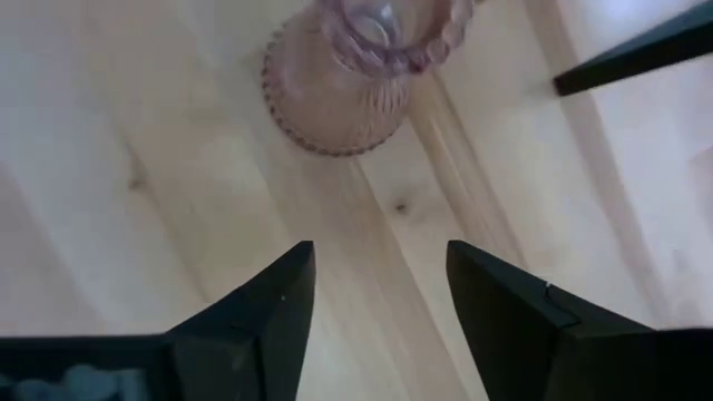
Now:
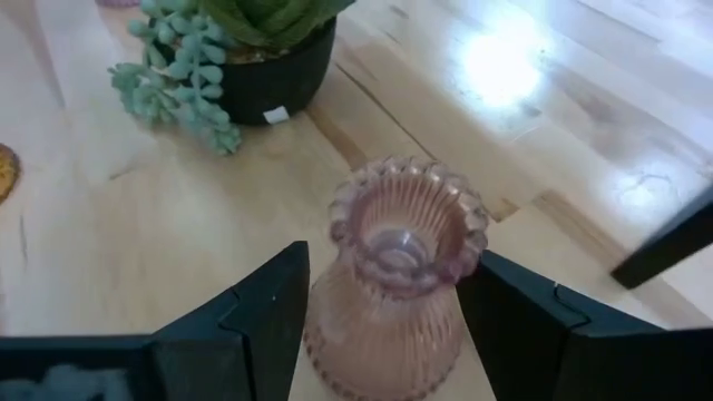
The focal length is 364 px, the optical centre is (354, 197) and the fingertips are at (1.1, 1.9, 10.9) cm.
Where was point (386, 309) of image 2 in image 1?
[350, 78]
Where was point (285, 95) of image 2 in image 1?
out of view
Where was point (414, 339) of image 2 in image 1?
[368, 108]
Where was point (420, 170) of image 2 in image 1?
out of view
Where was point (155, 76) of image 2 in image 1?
out of view
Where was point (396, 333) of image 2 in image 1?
[353, 100]
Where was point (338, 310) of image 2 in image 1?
[303, 66]
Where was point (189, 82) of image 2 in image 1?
out of view
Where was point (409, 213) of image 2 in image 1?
out of view
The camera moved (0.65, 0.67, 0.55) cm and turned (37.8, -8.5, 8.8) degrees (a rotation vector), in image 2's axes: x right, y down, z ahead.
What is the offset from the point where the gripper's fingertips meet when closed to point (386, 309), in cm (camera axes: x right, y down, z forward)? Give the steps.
Match in image 1: (350, 78)
Lens distortion: small
Without the rotation = (350, 78) rotated by (-37.8, 8.5, -8.8) degrees = (407, 324)
Parallax in x = 407 - 386 = 21 px
Pixels from centre = 407 - 354 = 53 px
Depth = (focal length * move right - pixels from centre * move ahead) / parallax = (364 * 0.65 - 53 * 0.55) / 21 = (236.6 - 29.15) / 21 = 207.45 / 21 = 9.9 cm
Right of the camera = (x - centre x) * depth / focal length = (386 - 354) * 9.9 / 364 = 0.9 cm
Down from the camera = (y - centre y) * depth / focal length = (309 - 197) * 9.9 / 364 = 3.0 cm
Offset = (right, down, depth) - fingertips = (0.9, 3.0, 9.9) - (1.1, 1.9, 10.9) = (-0.2, 1.1, -1.0) cm
If I closed now, would that point be between the fingertips? yes
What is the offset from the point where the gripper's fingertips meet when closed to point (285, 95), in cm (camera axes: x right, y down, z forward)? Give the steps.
Match in image 1: out of view, so can't triangulate
Depth ~ 20.1 cm
Right of the camera = (x - centre x) * depth / focal length = (285 - 354) * 20.1 / 364 = -3.8 cm
Down from the camera = (y - centre y) * depth / focal length = (95 - 197) * 20.1 / 364 = -5.6 cm
Offset = (right, down, depth) - fingertips = (-3.8, -5.6, 20.1) - (1.1, 1.9, 10.9) = (-4.9, -7.5, 9.2) cm
If I closed now, would that point be between the fingertips? no
